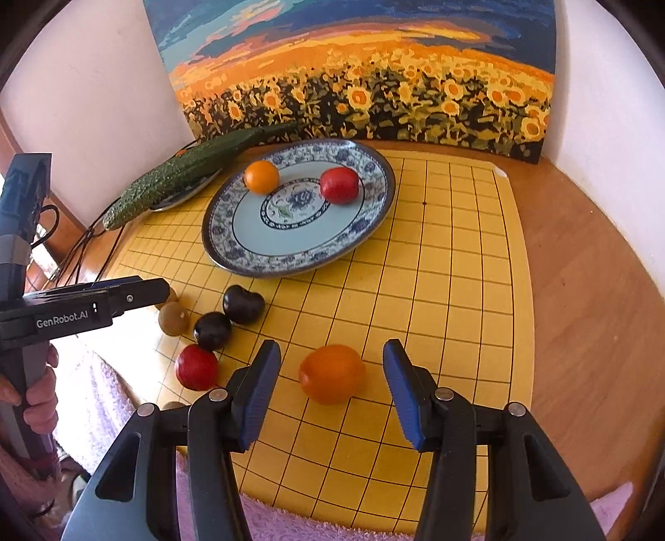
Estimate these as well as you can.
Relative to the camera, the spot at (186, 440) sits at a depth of 60mm.
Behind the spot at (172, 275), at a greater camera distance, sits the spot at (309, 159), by 35mm.
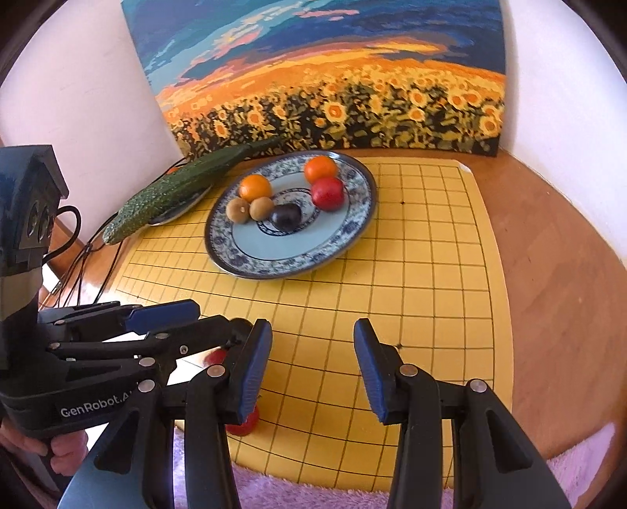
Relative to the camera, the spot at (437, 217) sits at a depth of 197mm.
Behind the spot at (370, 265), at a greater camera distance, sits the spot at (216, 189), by 122mm.
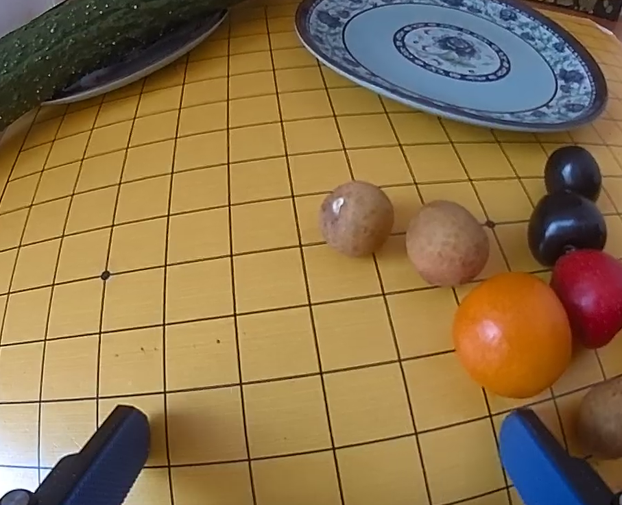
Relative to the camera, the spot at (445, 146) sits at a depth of 170mm.
